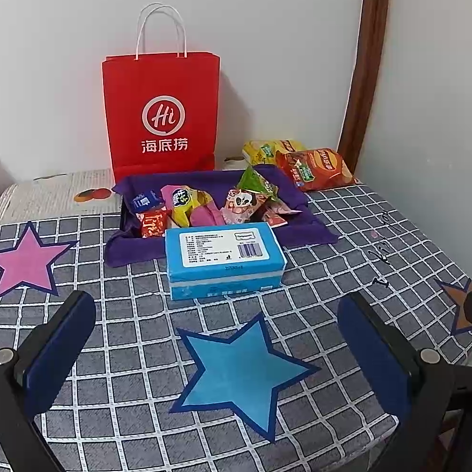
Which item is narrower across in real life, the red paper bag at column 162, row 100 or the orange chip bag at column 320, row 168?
orange chip bag

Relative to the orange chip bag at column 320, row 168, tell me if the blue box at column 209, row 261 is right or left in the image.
left

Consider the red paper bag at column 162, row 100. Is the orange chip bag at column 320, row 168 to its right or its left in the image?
right

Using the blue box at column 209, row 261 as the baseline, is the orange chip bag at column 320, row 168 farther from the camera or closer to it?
farther

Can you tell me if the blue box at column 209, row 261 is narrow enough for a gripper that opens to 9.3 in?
yes

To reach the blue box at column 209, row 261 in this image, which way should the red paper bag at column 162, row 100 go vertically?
down

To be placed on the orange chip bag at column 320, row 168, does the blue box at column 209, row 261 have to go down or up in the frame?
up

